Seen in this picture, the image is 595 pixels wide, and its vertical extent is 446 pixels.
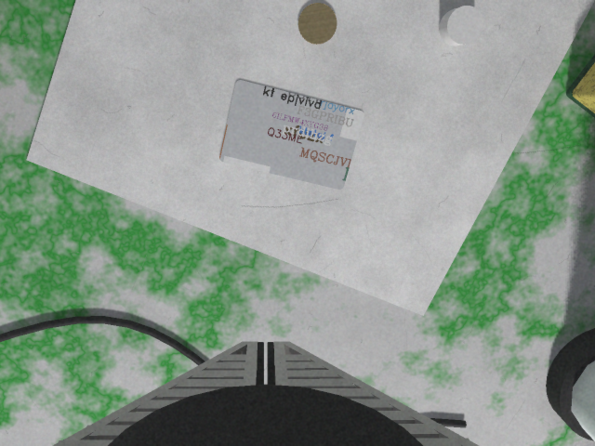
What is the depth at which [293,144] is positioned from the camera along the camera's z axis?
1.113 feet

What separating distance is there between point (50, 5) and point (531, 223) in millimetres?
348

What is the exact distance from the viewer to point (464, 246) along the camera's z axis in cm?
37.1

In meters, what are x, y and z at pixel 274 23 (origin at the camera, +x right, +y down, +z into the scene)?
(-0.014, -0.124, 0.319)

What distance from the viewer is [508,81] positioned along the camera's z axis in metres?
0.341

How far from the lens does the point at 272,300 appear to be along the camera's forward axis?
371mm

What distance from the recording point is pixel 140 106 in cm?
32.5

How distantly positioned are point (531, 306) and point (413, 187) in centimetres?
13.2

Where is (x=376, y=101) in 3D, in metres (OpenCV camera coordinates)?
(0.052, -0.079, 0.337)

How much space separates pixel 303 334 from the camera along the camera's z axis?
0.380 metres

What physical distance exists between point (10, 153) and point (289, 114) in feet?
0.603

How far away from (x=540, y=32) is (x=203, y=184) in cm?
23.8

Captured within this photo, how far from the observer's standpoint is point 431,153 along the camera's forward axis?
0.350 metres

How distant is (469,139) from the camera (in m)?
0.349

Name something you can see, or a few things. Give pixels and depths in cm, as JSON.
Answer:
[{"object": "card", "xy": [290, 135], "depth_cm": 33.7}, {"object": "coin", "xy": [317, 23], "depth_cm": 31.9}]
